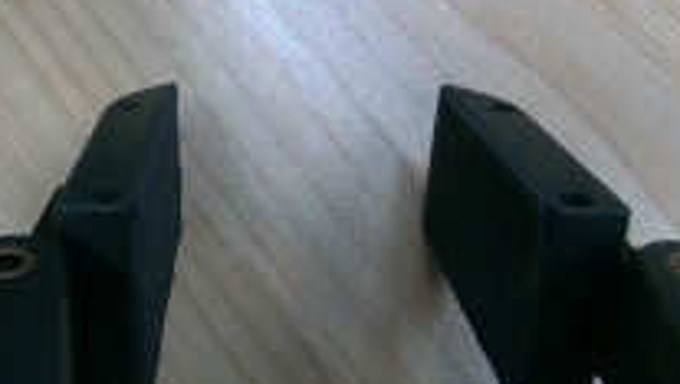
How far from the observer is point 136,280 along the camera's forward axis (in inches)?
2.77

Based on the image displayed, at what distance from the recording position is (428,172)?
0.111m

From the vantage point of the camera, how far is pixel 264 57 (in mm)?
119

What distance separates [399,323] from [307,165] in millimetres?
27

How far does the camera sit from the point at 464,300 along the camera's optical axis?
3.59 inches

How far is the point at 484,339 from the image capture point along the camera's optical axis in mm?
86

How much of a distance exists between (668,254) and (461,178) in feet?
0.076

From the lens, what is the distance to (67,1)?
0.117 meters

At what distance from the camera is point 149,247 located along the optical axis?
0.242 feet

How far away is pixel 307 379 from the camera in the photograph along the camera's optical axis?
0.106 meters

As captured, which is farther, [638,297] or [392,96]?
[392,96]

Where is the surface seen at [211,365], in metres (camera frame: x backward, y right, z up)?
(-0.105, -0.019, -0.025)

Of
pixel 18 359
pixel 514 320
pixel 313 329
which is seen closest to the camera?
pixel 18 359

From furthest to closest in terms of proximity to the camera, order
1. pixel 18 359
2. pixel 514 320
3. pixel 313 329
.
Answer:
pixel 313 329 > pixel 514 320 > pixel 18 359

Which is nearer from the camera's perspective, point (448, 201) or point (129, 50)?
point (448, 201)

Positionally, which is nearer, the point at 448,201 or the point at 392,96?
the point at 448,201

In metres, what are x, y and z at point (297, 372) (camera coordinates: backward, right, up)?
(-0.106, -0.007, -0.026)

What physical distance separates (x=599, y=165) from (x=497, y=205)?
0.159 feet

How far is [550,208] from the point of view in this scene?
0.071 m

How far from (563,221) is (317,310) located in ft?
0.155

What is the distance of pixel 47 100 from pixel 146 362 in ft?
0.185

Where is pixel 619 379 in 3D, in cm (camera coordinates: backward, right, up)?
(-7.5, 2.6, -1.7)
